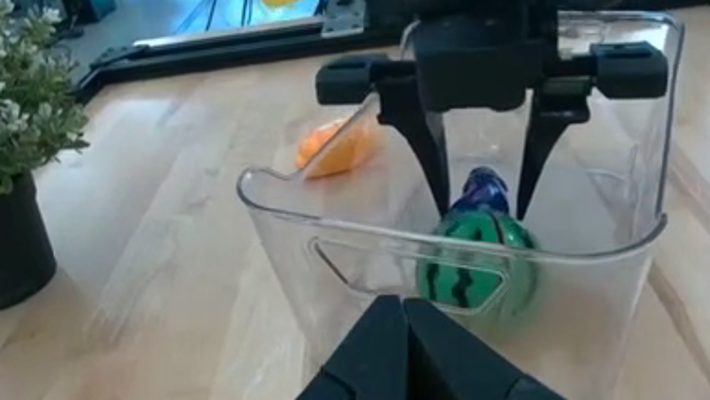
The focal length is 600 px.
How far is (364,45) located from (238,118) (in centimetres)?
20.9

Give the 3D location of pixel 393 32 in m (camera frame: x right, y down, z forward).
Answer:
(0.046, -0.201, 0.726)

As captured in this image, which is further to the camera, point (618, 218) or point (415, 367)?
point (618, 218)

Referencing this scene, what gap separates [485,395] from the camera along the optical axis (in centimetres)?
6.9

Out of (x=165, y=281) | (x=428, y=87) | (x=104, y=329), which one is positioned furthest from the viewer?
(x=165, y=281)

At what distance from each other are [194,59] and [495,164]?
0.453 meters

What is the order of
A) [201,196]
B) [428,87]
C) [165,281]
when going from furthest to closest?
[201,196] → [165,281] → [428,87]

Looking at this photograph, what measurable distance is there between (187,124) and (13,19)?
27.0 cm

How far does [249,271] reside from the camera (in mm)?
386

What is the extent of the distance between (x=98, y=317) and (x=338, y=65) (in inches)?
8.42

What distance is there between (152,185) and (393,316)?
1.478 feet

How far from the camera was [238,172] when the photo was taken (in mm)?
506

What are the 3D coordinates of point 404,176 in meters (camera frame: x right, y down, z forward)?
(0.038, -0.018, 0.458)

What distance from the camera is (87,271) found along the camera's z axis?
0.414 meters

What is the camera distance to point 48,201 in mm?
510

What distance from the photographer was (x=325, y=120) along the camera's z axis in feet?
1.863

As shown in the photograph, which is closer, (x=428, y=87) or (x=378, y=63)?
(x=428, y=87)

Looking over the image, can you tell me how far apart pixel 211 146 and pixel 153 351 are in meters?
0.261

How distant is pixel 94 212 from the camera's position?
48.2 centimetres

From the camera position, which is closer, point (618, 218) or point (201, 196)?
point (618, 218)

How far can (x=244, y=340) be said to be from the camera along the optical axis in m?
0.332

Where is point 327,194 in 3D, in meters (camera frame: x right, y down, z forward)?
(-0.021, -0.004, 0.453)

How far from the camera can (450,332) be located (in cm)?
8.9
